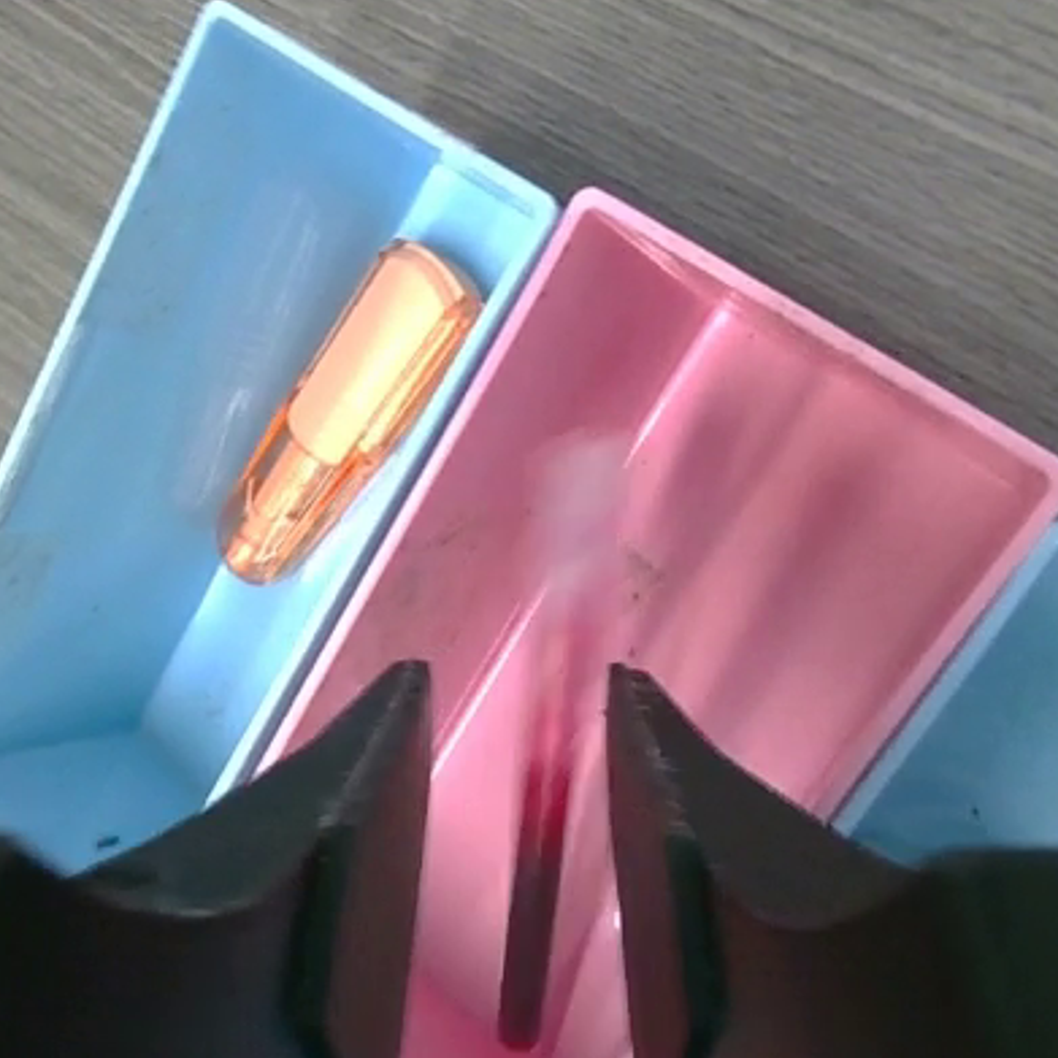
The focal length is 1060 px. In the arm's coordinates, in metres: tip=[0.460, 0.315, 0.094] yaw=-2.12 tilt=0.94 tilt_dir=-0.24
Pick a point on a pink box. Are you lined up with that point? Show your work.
Pink box: at (856, 539)
Where the gripper would land, going straight down: (653, 656)
Offset right in the picture ~ 0.040 m
Offset up in the picture ~ 0.023 m
Picture right, in the arm's axes = (cos(yaw), sin(yaw)) = (cos(-2.12), sin(-2.12)) = (-0.522, -0.853)
Picture up, in the arm's axes = (-sin(yaw), cos(yaw)) = (0.853, -0.522)
Move = offset right * picture right + offset up * picture up = 0.040 * (-0.522, -0.853) + 0.023 * (0.853, -0.522) = (-0.001, -0.046) m
Goal = tip + move = (0.460, 0.315) + (-0.001, -0.046) = (0.459, 0.269) m
Distance to move = sqrt((-0.001)**2 + (-0.046)**2) = 0.046 m
Lined up (within 0.02 m)? 0.046 >= 0.02, so no
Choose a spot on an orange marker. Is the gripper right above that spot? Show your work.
Orange marker: at (345, 415)
Where the gripper would land, going straight down: (653, 656)
Offset right in the picture ~ -0.063 m
Offset up in the picture ~ 0.049 m
Picture right, in the arm's axes = (cos(yaw), sin(yaw)) = (cos(-2.12), sin(-2.12)) = (-0.522, -0.853)
Picture up, in the arm's axes = (-sin(yaw), cos(yaw)) = (0.853, -0.522)
Move = offset right * picture right + offset up * picture up = -0.063 * (-0.522, -0.853) + 0.049 * (0.853, -0.522) = (0.075, 0.028) m
Goal = tip + move = (0.460, 0.315) + (0.075, 0.028) = (0.535, 0.343) m
Distance to move = sqrt(0.075**2 + 0.028**2) = 0.080 m
Lined up (within 0.02 m)? 0.080 >= 0.02, so no
